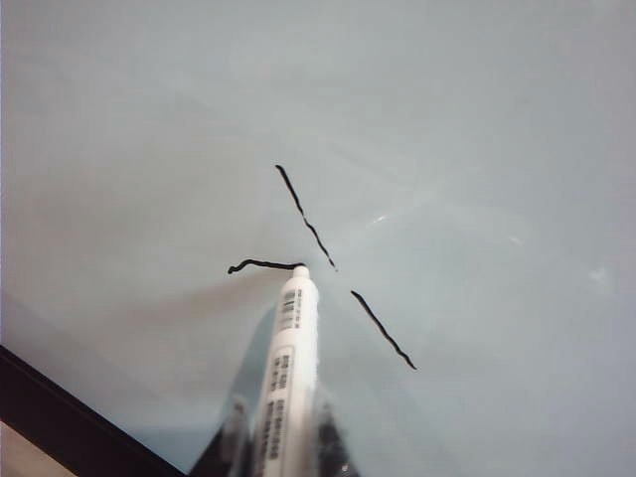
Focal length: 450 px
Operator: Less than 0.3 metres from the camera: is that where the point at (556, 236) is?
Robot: yes
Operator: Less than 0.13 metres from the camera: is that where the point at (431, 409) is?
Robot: no
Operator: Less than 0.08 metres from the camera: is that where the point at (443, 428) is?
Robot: no
